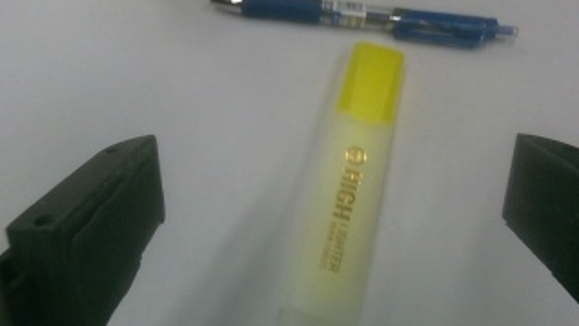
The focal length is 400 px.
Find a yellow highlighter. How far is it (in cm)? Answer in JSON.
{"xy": [345, 210], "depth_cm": 14.3}
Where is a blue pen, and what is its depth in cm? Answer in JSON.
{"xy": [365, 17], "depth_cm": 19.1}
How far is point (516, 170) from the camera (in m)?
0.090
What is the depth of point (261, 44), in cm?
19.0
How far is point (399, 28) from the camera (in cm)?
19.1
